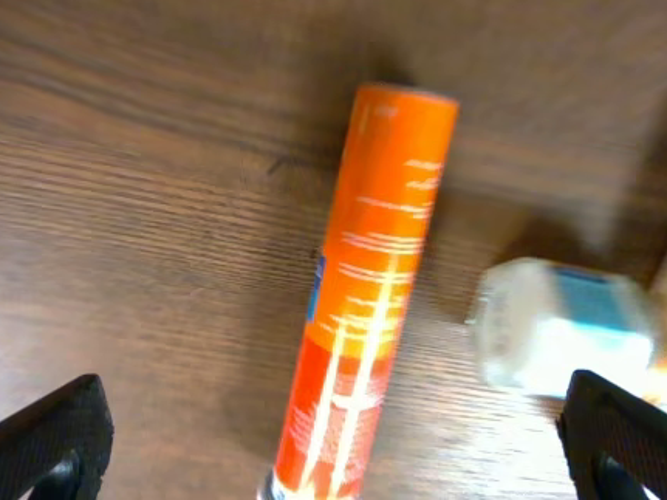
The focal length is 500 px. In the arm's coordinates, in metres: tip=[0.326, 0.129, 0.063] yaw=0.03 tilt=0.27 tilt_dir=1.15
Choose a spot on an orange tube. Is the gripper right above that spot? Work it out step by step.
Orange tube: pixel (403, 119)
Going straight down, the gripper lands at: (316, 298)
Gap right in the picture ≈ 0.023 m
Gap up in the picture ≈ 0.051 m
Picture right, in the arm's axes = (cos(yaw), sin(yaw)) = (cos(0.03), sin(0.03)) = (1.000, 0.030)
Picture up, in the arm's axes = (-sin(yaw), cos(yaw)) = (-0.030, 1.000)
Move = gap right * picture right + gap up * picture up = 0.023 * (1.000, 0.030) + 0.051 * (-0.030, 1.000) = (0.021, 0.052) m
New position = tip + move = (0.326, 0.129) + (0.021, 0.052) = (0.347, 0.181) m
Distance to move = sqrt(0.021^2 + 0.052^2) = 0.056 m
Lined up (within 0.02 m)? 0.056 >= 0.02, so no
